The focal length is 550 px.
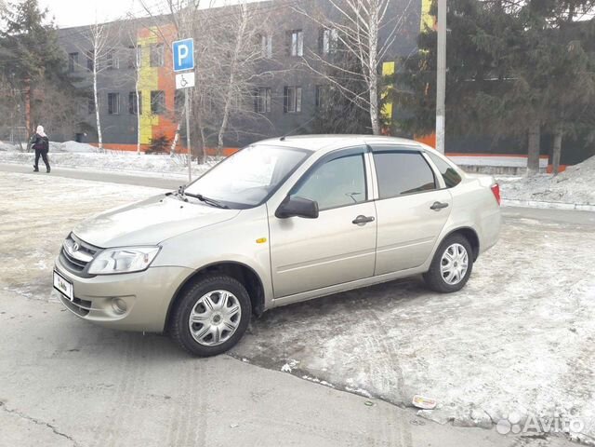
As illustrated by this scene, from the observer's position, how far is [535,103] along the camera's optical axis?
14.3m

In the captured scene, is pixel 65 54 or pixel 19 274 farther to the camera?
pixel 65 54

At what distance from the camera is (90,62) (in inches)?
1635

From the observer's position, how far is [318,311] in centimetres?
516

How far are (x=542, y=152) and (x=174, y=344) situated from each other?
2159cm

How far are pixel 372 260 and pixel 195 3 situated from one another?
19.2m

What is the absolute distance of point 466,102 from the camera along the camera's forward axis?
15.5 m

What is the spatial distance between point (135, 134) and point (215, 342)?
123ft

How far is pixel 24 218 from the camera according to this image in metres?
9.98

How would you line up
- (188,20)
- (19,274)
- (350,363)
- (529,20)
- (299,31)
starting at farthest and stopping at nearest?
(299,31)
(188,20)
(529,20)
(19,274)
(350,363)

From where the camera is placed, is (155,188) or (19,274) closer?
(19,274)

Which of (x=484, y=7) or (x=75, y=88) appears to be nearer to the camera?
(x=484, y=7)

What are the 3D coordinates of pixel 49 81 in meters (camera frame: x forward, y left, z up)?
(33.03, 14.94, 8.55)

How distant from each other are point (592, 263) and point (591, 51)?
9142mm

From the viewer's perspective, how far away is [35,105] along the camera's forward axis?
3222cm

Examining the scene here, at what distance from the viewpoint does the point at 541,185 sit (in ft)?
49.0

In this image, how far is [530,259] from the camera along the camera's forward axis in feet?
23.5

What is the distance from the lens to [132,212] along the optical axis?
4605mm

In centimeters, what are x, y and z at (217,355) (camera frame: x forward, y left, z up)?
(419, 62, -101)

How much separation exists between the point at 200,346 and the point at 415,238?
228 cm

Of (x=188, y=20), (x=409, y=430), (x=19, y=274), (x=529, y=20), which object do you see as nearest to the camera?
(x=409, y=430)

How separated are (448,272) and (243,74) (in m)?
21.2

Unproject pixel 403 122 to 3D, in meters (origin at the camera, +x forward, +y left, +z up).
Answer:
(17.05, -3.28, 3.14)
